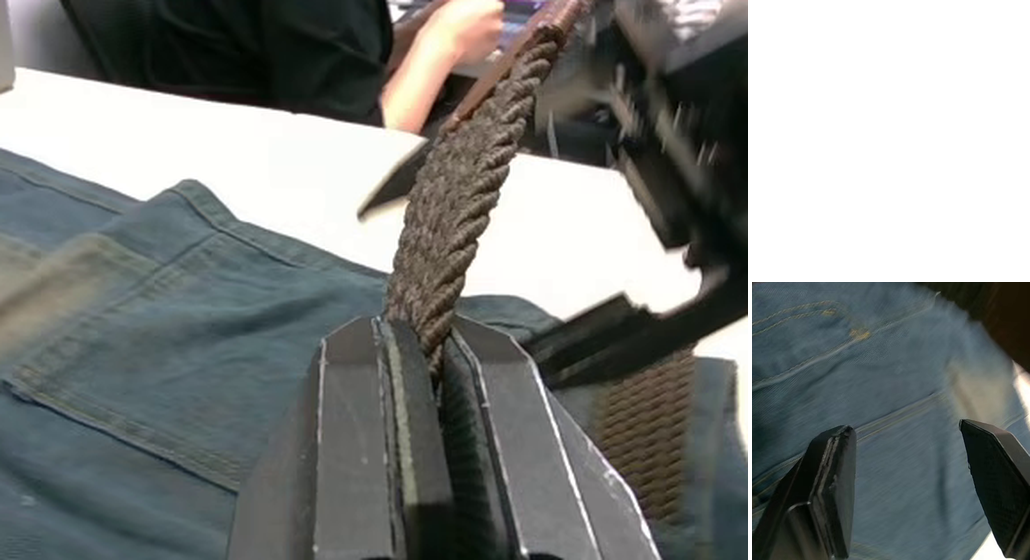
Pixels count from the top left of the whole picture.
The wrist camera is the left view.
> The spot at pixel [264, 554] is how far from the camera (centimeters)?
It's roughly 5.8 cm from the lens.
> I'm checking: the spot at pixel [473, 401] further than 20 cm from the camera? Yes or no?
No.
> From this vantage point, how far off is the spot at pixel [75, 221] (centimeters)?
It's roughly 40.4 cm from the lens.
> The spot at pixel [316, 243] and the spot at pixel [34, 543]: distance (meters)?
Looks like 0.251 m.
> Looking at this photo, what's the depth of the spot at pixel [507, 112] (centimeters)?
Maybe 10.3 cm.
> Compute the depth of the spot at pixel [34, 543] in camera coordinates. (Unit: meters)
0.207 m, roughly.
